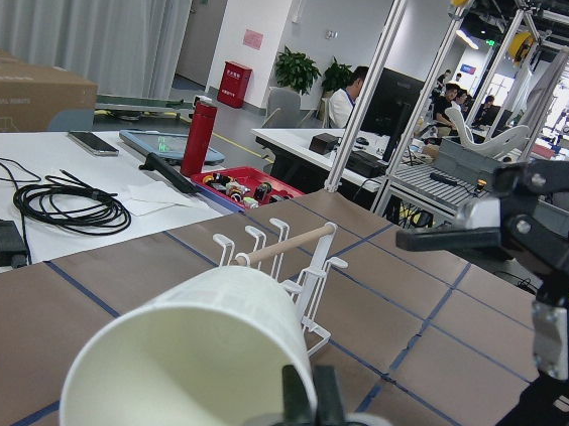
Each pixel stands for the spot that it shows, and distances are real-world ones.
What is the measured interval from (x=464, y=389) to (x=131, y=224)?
0.736m

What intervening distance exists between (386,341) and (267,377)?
62.8 centimetres

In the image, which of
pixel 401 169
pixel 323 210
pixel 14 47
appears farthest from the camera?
pixel 14 47

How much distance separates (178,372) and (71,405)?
2.18 inches

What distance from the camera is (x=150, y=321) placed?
0.188 meters

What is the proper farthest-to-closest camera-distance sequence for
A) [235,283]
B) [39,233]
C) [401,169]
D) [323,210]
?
[401,169] → [323,210] → [39,233] → [235,283]

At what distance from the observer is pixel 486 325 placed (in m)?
0.966

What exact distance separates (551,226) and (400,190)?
177.4 centimetres

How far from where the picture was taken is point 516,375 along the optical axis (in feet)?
2.698

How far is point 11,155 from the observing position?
1153mm

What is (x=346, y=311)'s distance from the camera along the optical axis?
835mm

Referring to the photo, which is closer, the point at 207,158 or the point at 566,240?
the point at 566,240

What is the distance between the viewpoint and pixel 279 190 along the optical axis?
1.470 m

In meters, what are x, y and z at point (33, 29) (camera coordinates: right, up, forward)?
(-1.841, 1.349, 3.449)

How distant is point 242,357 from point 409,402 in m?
0.534

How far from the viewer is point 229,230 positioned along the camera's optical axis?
984 millimetres

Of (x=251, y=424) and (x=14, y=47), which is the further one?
(x=14, y=47)

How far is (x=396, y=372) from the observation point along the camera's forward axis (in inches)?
28.27

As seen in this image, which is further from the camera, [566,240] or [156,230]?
[156,230]

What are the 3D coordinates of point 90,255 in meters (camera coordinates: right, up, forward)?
(-0.308, -0.067, 0.737)

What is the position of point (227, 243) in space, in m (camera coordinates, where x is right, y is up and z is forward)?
(-0.071, -0.038, 0.581)

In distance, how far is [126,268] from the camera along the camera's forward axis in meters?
0.737

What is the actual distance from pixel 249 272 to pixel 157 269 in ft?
1.959
